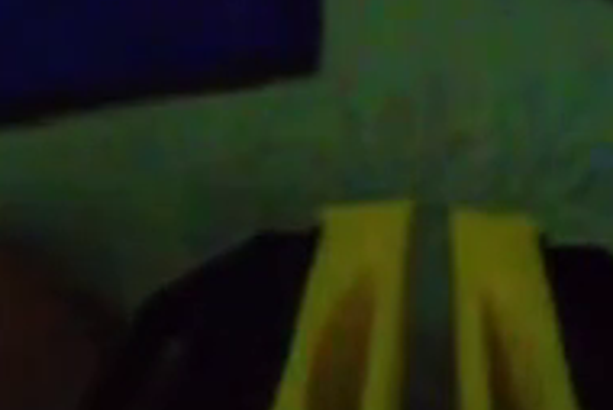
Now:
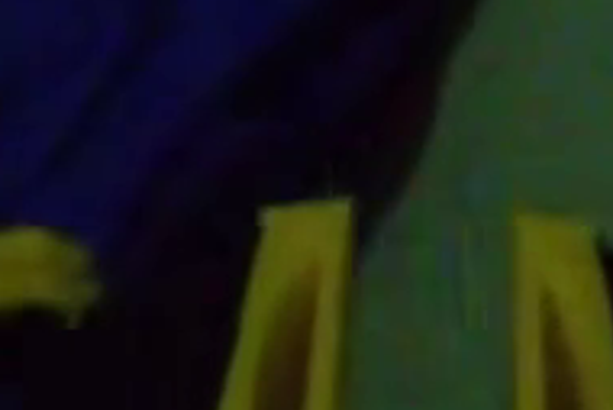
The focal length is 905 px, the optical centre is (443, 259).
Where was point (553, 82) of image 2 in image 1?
out of view
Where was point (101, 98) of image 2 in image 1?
out of view
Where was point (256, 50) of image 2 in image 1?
out of view
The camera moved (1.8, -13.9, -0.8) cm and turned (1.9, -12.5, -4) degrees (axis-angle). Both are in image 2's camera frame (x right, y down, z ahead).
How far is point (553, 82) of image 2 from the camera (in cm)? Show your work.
In image 1: out of view, so can't triangulate
Depth by eye: about 37.2 cm
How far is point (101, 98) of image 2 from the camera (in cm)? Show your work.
In image 1: out of view, so can't triangulate
Depth by eye: about 45.8 cm
